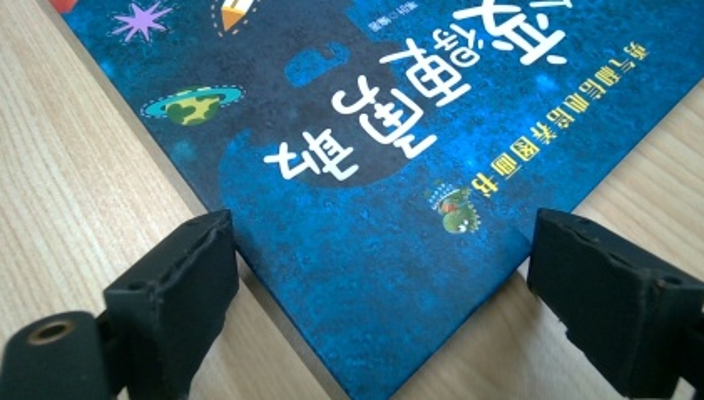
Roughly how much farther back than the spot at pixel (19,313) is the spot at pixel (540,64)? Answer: Seen from the camera, the spot at pixel (540,64) lies further off than the spot at pixel (19,313) by about 2.8 centimetres.
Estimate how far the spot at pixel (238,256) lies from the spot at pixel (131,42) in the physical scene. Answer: Going straight from the spot at pixel (131,42) to the spot at pixel (238,256) covers 9.0 centimetres.
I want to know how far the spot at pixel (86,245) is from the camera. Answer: Along the camera's viewing axis, the spot at pixel (86,245) is 10.5 centimetres out.
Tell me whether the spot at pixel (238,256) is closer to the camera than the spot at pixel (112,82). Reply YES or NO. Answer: YES
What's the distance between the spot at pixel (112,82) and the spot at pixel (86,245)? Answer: In the real scene, the spot at pixel (112,82) and the spot at pixel (86,245) are separated by 5.5 centimetres, point to point.
